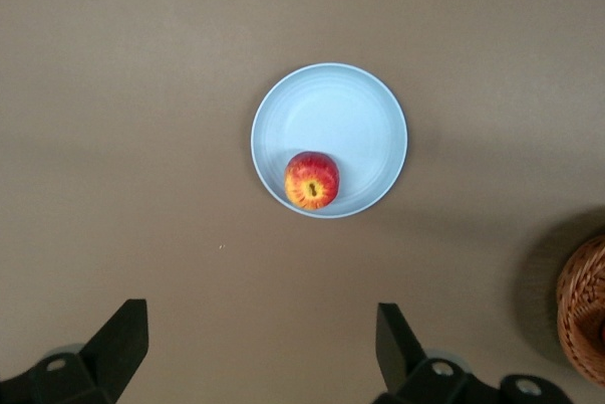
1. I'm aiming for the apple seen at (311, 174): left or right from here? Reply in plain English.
Measured against the claw, the apple seen at (311, 174) lies right.
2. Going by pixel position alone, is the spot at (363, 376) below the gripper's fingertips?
Yes.
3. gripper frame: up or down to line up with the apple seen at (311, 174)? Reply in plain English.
In the gripper's own frame, pointing straight at the apple seen at (311, 174) requires the gripper to move up.
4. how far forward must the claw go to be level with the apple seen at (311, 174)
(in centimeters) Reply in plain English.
Ignoring sideways offset, the apple seen at (311, 174) is ahead of the fingertips along the approach axis by 30.8 cm.
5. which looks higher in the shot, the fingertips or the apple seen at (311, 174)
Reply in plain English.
The apple seen at (311, 174) is higher in the shot.
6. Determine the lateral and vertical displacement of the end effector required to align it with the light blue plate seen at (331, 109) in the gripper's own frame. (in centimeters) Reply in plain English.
To center the light blue plate seen at (331, 109) on the tool axis, the gripper moves 6.7 cm to the right and 12.1 cm up.
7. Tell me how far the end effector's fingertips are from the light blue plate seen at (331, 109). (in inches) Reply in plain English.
Right now, the light blue plate seen at (331, 109) is 15.0 in from the gripper tips.
